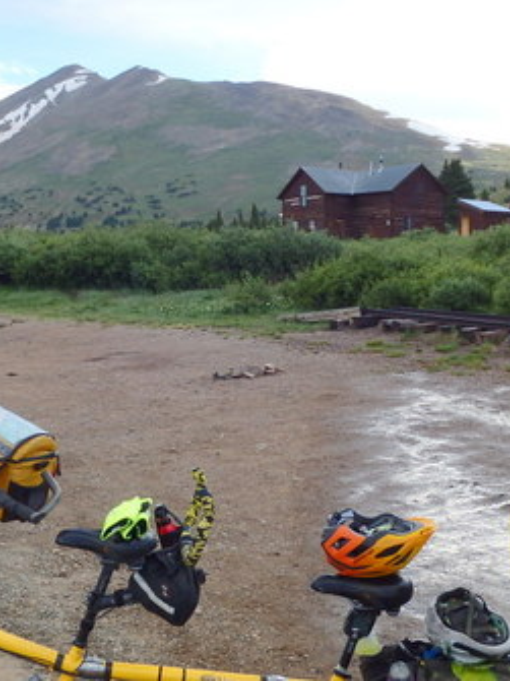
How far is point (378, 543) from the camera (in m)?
2.561
